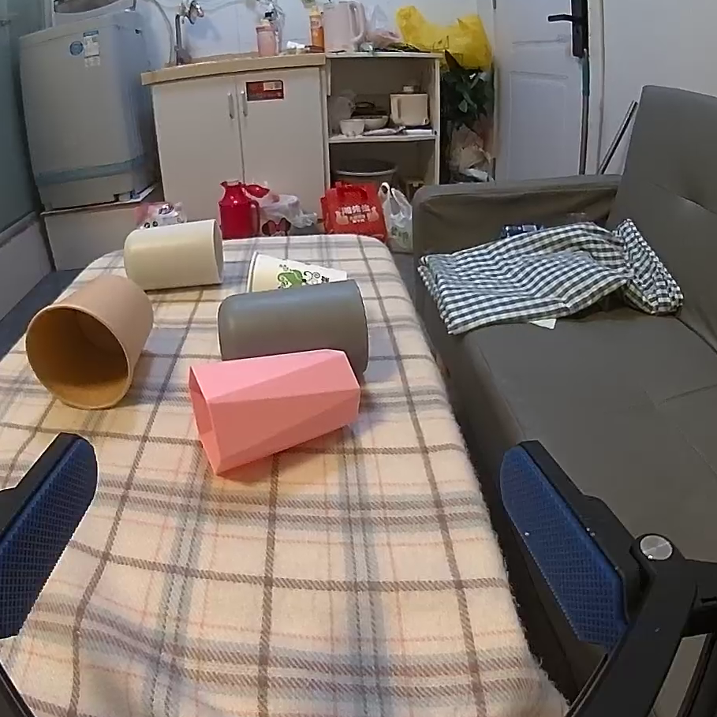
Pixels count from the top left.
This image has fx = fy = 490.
### If I'm looking through this camera, how far away is the pink faceted cup at pixel column 274, row 408?
27.2 cm

### what is distance of the grey cup at pixel column 294, row 326 to the camera
33.9 cm

### How far into the scene is the brown cup at pixel column 89, row 339, counting from the camera?
40.7 cm

### Before I pick it up, is the cream cup at pixel column 173, row 255 wider than 3.3 cm?
yes

### How far from the checked cloth at pixel column 555, row 274 is the grey cup at pixel column 294, row 326?
71.7 cm

